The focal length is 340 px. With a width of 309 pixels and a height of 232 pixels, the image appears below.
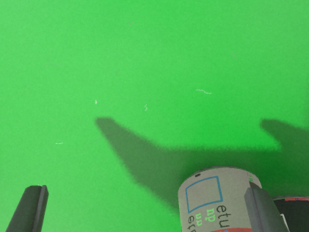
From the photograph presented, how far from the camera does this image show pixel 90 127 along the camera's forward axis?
187mm

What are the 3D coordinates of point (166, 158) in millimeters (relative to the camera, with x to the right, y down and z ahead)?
(7, 25, 208)

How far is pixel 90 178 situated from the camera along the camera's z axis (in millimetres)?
221

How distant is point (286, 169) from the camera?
221mm

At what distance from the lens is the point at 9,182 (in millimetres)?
221

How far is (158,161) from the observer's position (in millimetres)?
210

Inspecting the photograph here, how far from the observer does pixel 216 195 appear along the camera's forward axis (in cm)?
19.6

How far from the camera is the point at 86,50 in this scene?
15.1 cm

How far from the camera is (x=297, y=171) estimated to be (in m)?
0.22

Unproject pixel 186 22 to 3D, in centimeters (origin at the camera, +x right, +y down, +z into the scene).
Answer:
(1.3, -3.9, 14.4)

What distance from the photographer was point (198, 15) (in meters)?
0.14
